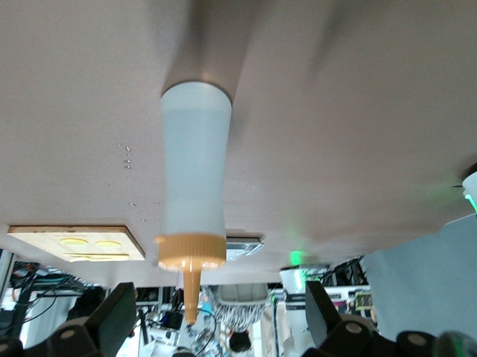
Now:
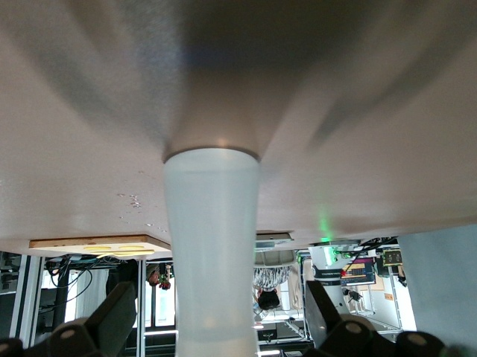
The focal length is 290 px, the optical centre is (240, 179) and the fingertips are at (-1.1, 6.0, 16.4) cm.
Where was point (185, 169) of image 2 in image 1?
[178, 104]
